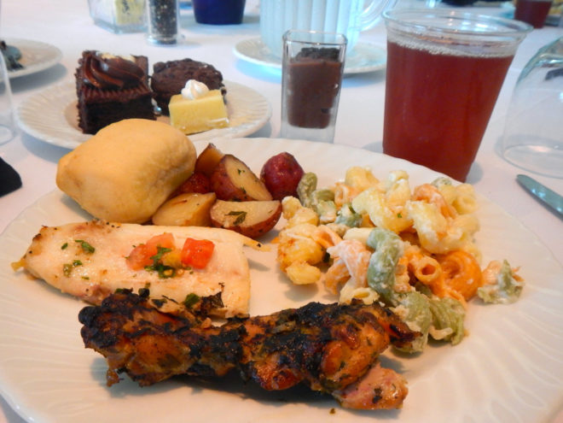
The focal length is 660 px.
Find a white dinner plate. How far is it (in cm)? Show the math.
Position in the image: (66, 130)
Endpoints: (15, 117), (271, 112)
Span in the image = sqrt((271 - 15)**2 + (117 - 112)**2) = 256 px
Physical span ~ 17.4 cm
Depth = focal length * physical span / span in the image = 660 * 17.4 / 256 = 44.9 cm
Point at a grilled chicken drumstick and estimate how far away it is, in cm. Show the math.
Position in the image: (255, 348)
Endpoints: (81, 332), (411, 340)
Span in the image = sqrt((411 - 81)**2 + (340 - 332)**2) = 330 px
Physical span ~ 12.6 cm
Depth = focal length * physical span / span in the image = 660 * 12.6 / 330 = 25.2 cm
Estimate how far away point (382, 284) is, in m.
0.287
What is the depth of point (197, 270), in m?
0.305
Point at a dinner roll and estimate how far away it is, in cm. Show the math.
Position in the image: (126, 170)
Endpoints: (61, 189), (194, 148)
Span in the image = sqrt((194 - 61)**2 + (189 - 148)**2) = 139 px
Physical span ~ 7.0 cm
Depth = focal length * physical span / span in the image = 660 * 7.0 / 139 = 33.2 cm
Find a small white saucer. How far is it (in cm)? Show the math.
Position in the image: (351, 64)
Endpoints: (234, 50), (385, 61)
Span in the image = sqrt((385 - 234)**2 + (61 - 50)**2) = 151 px
Physical span ~ 14.0 cm
Depth = focal length * physical span / span in the image = 660 * 14.0 / 151 = 61.2 cm
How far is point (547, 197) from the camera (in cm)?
37.8
